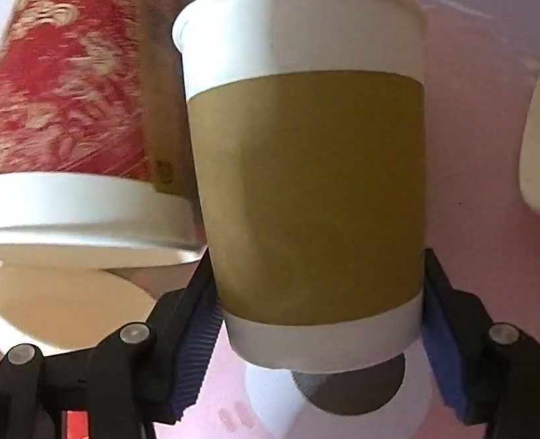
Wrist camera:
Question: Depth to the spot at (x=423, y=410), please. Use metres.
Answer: About 0.148 m

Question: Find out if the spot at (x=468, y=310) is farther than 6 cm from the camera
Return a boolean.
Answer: True

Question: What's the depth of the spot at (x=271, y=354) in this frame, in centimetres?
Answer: About 10.2 cm

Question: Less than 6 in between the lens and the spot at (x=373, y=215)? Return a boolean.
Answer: True

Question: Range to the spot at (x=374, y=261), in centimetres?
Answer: About 9.3 cm

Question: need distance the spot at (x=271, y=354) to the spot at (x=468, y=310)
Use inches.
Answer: About 2.0 in

